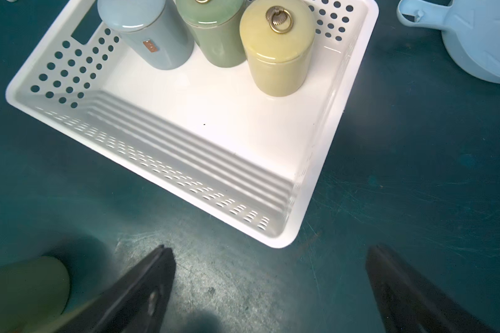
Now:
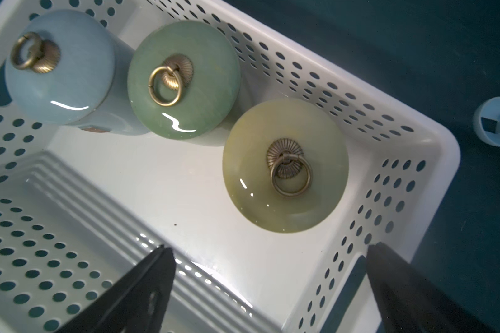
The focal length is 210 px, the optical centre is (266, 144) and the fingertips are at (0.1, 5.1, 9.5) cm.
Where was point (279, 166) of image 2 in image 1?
[273, 16]
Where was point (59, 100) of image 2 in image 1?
[132, 14]
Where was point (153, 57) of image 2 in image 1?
out of view
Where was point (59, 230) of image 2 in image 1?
[117, 138]
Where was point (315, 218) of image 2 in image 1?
[298, 46]
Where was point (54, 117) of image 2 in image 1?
[129, 24]
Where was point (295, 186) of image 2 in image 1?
[284, 27]
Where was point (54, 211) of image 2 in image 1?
[111, 129]
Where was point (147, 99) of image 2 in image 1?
[189, 4]
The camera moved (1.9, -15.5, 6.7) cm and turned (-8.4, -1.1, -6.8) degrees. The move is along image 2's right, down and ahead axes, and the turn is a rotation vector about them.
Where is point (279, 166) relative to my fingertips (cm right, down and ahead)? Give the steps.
Match in image 1: (273, 16)
Lens distortion: small, but non-square pixels can throw off triangulation
Depth by eye ≈ 12.1 cm
Right of the camera = (x - centre x) × depth / focal length = (279 - 266) × 12.1 / 210 = 0.7 cm
Down from the camera = (y - centre y) × depth / focal length = (166 - 144) × 12.1 / 210 = 1.3 cm
From the fingertips = (right, down, depth) - fingertips = (0.7, 1.3, 12.1) - (0.1, 5.1, 9.5) = (0.6, -3.8, 2.6) cm
Between the fingers? no
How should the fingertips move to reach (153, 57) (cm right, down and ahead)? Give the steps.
Match in image 1: out of view, so can't triangulate
Depth by eye ≈ 14.1 cm
Right of the camera ≈ -7.6 cm
Down from the camera ≈ -5.4 cm
From the fingertips = (right, down, depth) - fingertips = (-7.6, -5.4, 14.1) - (0.1, 5.1, 9.5) = (-7.7, -10.5, 4.6) cm
Between the fingers? no
